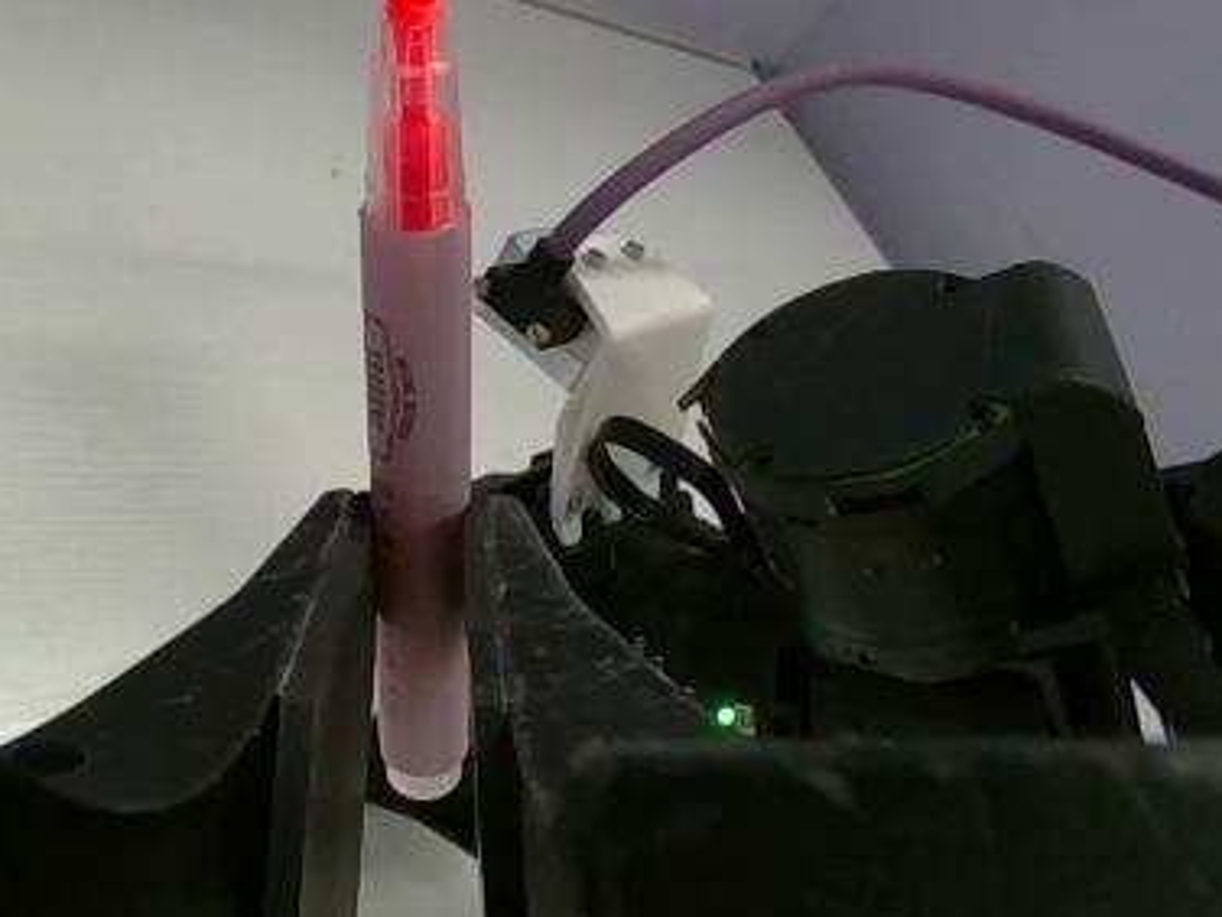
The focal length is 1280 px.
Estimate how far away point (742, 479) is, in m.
0.219
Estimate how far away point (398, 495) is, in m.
0.133
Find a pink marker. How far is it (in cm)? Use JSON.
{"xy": [414, 216], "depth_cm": 11.9}
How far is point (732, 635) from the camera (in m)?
0.273
